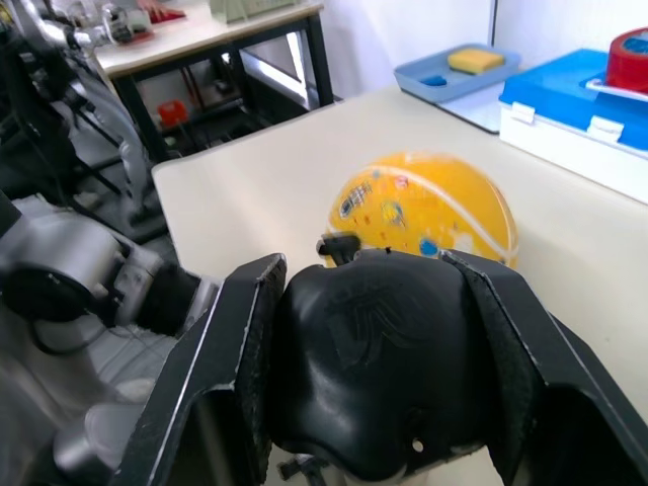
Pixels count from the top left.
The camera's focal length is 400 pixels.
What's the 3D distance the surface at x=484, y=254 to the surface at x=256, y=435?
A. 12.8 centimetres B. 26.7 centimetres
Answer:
B.
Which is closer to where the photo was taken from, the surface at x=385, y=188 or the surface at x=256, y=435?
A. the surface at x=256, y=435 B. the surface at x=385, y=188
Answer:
A.
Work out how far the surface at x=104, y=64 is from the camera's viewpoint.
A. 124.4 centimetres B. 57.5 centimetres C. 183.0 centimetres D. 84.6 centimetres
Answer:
A.
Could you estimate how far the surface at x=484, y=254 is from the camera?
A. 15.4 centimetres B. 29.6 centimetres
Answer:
B.
